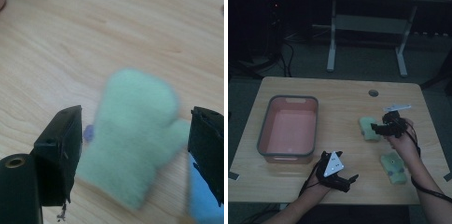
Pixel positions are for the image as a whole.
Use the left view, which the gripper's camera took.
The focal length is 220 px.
teleop here, will the green mitten at x=130, y=143 fit between the pads at 10 cm open?
(1) Yes
(2) No
Answer: (1)
Give the 3D distance separating the green mitten at x=130, y=143 and the blue glove at x=223, y=213.
(1) 5.0 cm
(2) 8.4 cm
Answer: (2)
Measure longest side of the green mitten at x=130, y=143.
(1) 1.9 cm
(2) 5.9 cm
(3) 10.3 cm
(4) 3.4 cm
Answer: (3)
